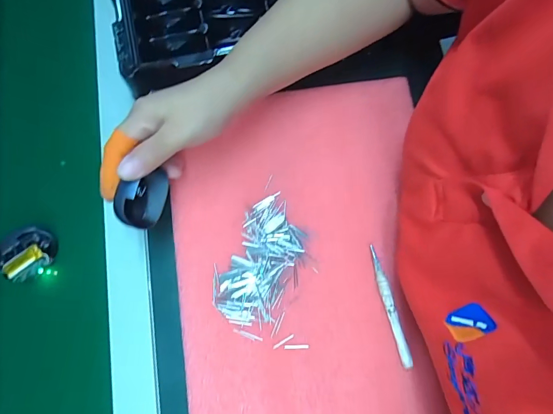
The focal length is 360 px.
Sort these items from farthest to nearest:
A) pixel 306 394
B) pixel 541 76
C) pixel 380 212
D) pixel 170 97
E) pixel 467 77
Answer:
pixel 380 212 → pixel 306 394 → pixel 170 97 → pixel 467 77 → pixel 541 76

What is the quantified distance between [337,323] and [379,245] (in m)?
0.085

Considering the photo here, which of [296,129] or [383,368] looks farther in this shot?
[296,129]

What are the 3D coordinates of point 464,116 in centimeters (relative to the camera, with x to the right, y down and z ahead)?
(12.9, -6.3, 25.0)

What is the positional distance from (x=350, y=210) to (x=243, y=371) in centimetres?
18.4

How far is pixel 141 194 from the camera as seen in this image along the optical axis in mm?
296

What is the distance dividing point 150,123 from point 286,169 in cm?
13.8

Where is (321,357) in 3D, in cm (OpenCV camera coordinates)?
(4.1, 13.8, 33.0)

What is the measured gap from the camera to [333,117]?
37.8cm

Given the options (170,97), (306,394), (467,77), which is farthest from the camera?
(306,394)

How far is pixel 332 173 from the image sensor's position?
36.9 cm

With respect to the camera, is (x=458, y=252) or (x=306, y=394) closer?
(x=458, y=252)

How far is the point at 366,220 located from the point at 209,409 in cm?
22.8

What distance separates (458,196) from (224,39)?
0.297 m

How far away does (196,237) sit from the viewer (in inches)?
13.90

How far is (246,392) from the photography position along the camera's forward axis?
326mm

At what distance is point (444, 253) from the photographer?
256 mm

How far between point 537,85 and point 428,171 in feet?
0.296

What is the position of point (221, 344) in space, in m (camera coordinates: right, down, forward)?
(-0.051, 0.127, 0.333)

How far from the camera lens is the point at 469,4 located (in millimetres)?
277

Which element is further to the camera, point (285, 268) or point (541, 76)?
point (285, 268)

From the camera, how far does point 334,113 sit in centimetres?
37.9

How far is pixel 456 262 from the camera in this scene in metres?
0.247
